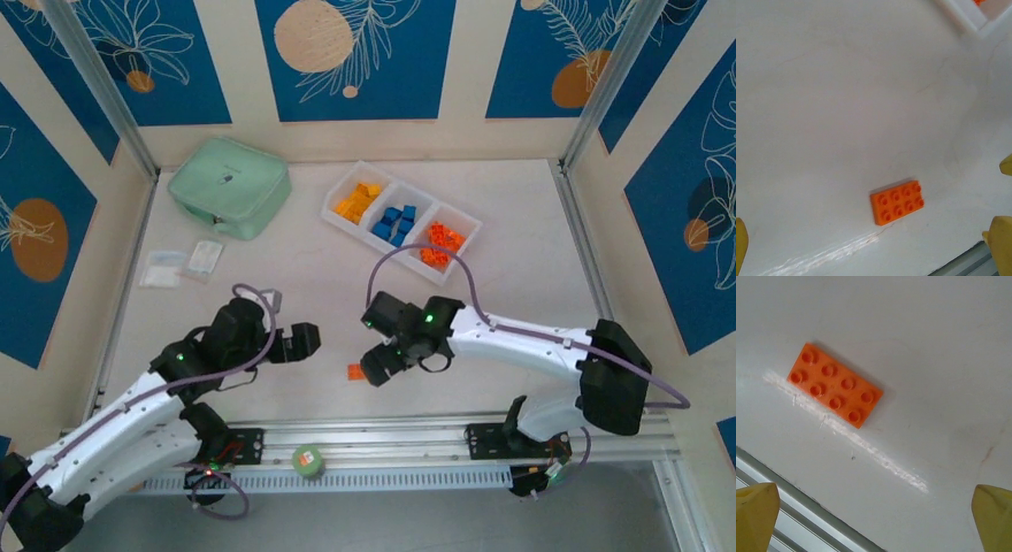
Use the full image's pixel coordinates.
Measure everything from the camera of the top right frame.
wrist-cam vertical offset from the gripper axis to the plate located at [999, 9] - Up by 9.2 centimeters.
the plate located at [999, 9] L-R distance from jaws - Right by 19.1 centimeters.
